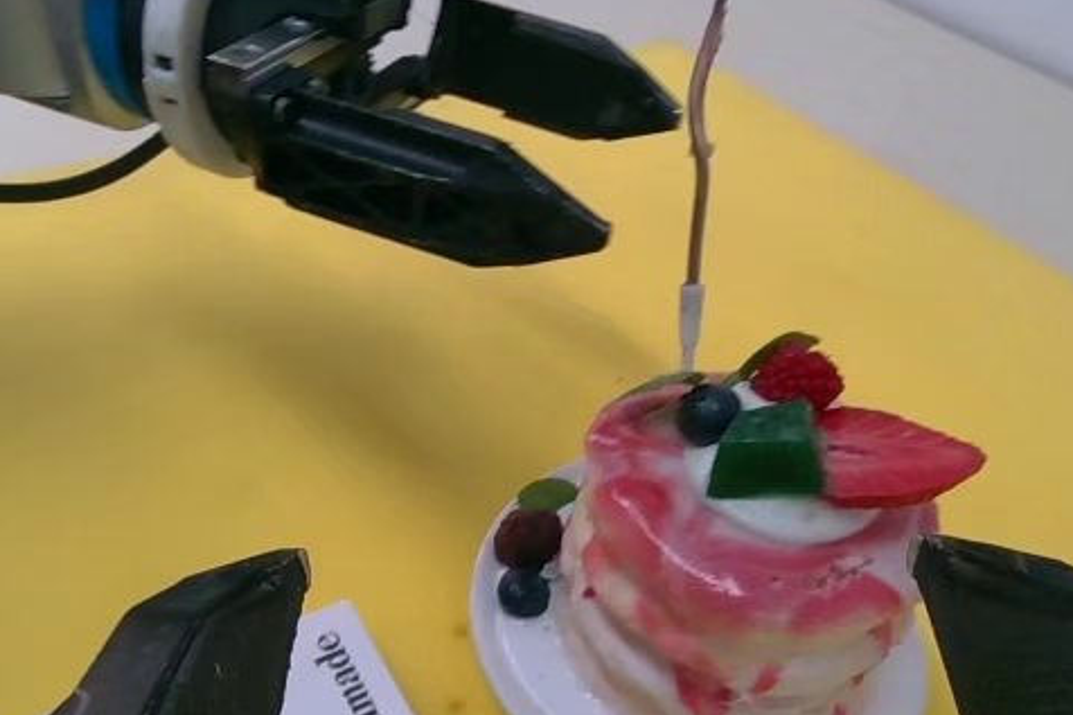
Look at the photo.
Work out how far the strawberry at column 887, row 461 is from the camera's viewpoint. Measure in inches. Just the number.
7
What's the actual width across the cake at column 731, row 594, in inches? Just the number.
3
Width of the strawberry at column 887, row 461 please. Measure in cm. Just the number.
3
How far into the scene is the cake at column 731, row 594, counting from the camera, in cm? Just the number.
18
